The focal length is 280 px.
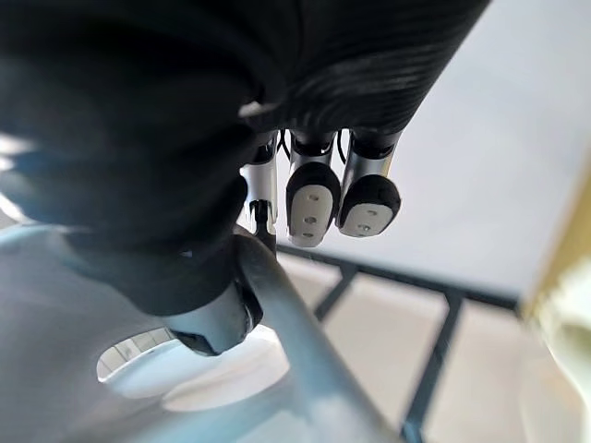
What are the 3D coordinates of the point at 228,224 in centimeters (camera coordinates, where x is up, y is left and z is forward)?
(0.2, 1.4, 6.7)

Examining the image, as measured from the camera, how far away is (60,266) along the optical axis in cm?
6.6

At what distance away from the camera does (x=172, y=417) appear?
0.12m

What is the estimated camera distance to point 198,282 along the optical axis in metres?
0.07

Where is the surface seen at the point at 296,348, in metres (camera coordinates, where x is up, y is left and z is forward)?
(-0.031, -0.002, 0.074)

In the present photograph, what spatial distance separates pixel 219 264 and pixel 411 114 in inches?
3.03

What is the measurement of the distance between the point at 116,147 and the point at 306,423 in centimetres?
6.7

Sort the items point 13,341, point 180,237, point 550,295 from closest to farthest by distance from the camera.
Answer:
point 180,237 → point 13,341 → point 550,295

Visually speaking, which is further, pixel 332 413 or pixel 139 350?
pixel 139 350

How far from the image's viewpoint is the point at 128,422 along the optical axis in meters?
0.11

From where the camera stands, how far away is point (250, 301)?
97 millimetres

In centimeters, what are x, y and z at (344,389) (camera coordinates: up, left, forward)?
(-3.8, -1.4, 6.8)

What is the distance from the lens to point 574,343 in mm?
192

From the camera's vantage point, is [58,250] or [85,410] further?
[85,410]

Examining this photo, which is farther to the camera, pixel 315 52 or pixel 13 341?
pixel 13 341

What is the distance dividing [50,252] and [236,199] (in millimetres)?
44

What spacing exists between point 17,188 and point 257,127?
0.04m

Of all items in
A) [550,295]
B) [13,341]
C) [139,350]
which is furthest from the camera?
[550,295]

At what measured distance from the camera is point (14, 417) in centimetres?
8.4

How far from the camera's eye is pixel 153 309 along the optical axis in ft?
0.25

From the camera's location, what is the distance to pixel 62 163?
41 mm
